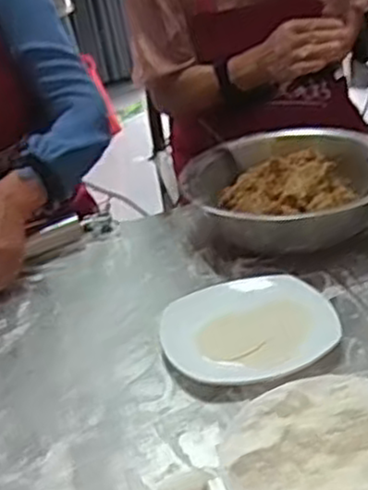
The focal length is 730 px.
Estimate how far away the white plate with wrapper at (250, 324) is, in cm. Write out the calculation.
Edges: (161, 345), (339, 318)
Real span: about 18.9 cm
Apparent span = sqrt((339 - 161)^2 + (345 - 318)^2) = 180 px
Distance from the camera = focal length * real span / apparent span = 730 * 18.9 / 180 = 76.6 cm
